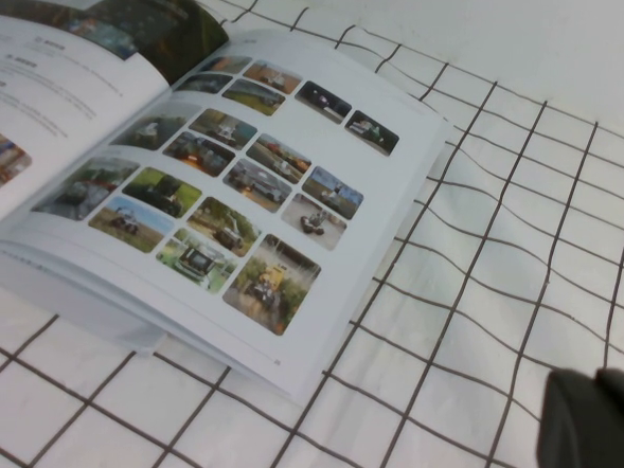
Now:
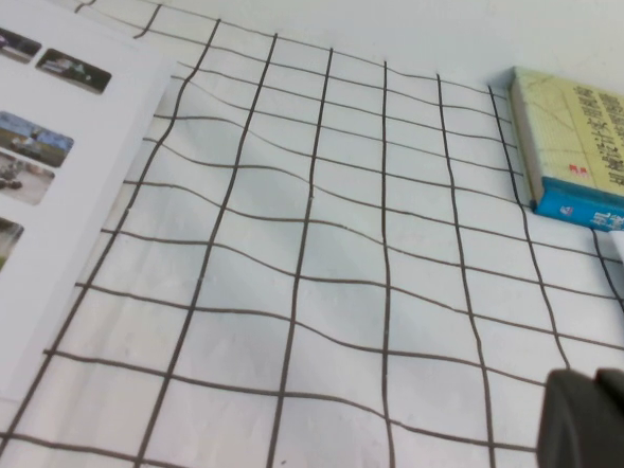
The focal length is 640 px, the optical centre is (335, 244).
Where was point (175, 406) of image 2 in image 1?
[407, 443]
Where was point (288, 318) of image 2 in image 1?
[506, 393]
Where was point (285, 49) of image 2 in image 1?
[551, 119]
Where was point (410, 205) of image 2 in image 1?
out of view
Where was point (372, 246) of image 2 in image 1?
[594, 341]
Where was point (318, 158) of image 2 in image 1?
[560, 240]
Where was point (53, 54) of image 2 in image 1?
[359, 116]
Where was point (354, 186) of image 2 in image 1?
[589, 275]
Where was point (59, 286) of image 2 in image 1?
[338, 321]
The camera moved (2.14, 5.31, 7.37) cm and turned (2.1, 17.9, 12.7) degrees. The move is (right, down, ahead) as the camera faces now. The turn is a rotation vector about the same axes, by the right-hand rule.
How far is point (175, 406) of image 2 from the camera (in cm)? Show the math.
In image 1: (407, 443)
Lens distortion: small
Without the rotation = (407, 443) rotated by (-2.1, -17.9, -12.7) degrees = (252, 471)
Shift in x = 252 - 175 = 77 px
Pixels from centre = 252 - 335 = -83 px
Depth = (focal length * move right - pixels from centre * move ahead) / shift = (640 * 2.14 - (-83) * 7.37) / 77 = (1369.6 - (-611.71)) / 77 = 1981.31 / 77 = 25.7 cm
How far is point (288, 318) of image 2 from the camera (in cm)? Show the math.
In image 1: (506, 393)
Lens distortion: small
Without the rotation = (506, 393) rotated by (-2.1, -17.9, -12.7) degrees = (334, 393)
Shift in y = 393 - 318 = 75 px
Pixels from centre = 393 - 244 = 149 px
Depth = (focal length * move down - pixels from centre * move ahead) / shift = (640 * 5.31 - 149 * 7.37) / 75 = (3398.4 - 1098.13) / 75 = 2300.27 / 75 = 30.7 cm
